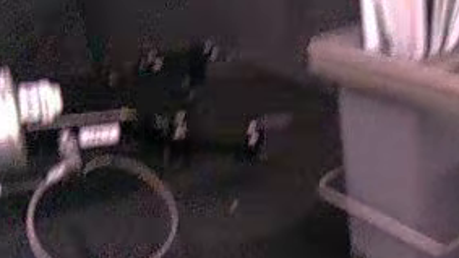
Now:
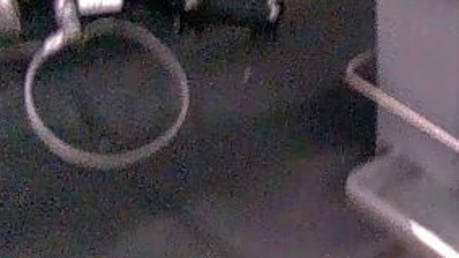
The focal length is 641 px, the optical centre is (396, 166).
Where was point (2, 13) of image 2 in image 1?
[11, 149]
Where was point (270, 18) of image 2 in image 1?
[250, 144]
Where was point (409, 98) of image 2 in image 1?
[373, 200]
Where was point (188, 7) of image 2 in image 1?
[177, 136]
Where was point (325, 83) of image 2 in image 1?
[304, 208]
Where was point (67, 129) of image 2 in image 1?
[66, 253]
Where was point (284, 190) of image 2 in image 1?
out of view
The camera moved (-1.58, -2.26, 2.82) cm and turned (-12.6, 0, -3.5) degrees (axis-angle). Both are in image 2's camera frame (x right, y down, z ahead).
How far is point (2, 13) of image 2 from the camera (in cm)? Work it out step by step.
Same point in image 1: (11, 149)
Lens distortion: too large to triangulate
Depth ≈ 30.0 cm
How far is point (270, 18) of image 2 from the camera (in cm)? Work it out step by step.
Same point in image 1: (250, 144)
Lens distortion: small
With the camera's turn undone = (250, 144) rotated by (12.6, 0, 3.5) degrees = (251, -10)
Disparity in y = -10 - 18 = -28 px
Pixels from centre = -10 - 166 = -176 px
Depth = (focal length * move down - pixels from centre * move ahead) / disparity = (641 * (-2.26) - (-176) * 2.82) / (-28) = (-1448.66 - (-496.32)) / (-28) = -952.34 / (-28) = 34.0 cm
